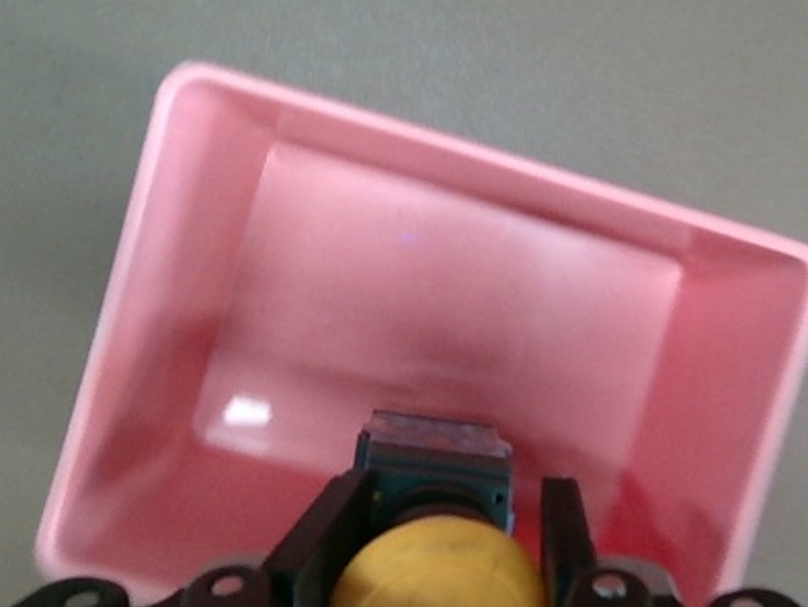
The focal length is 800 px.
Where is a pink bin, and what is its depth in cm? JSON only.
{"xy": [331, 263], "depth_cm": 22.7}
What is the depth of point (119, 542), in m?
0.172
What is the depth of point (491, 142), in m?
0.231
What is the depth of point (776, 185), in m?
0.239
